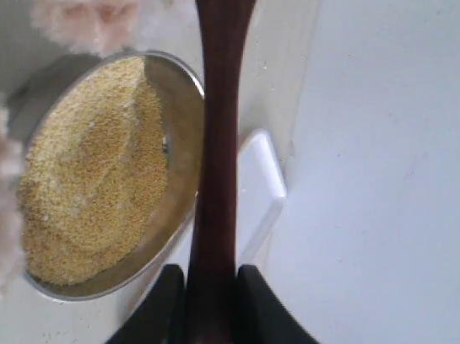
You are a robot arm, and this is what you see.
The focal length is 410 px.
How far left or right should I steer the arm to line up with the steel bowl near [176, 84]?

0.7 in left

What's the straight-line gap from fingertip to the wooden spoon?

2.9 in

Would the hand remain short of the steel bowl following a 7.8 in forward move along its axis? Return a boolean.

false

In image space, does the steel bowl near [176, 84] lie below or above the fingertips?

above

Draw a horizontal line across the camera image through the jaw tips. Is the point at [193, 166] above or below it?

above

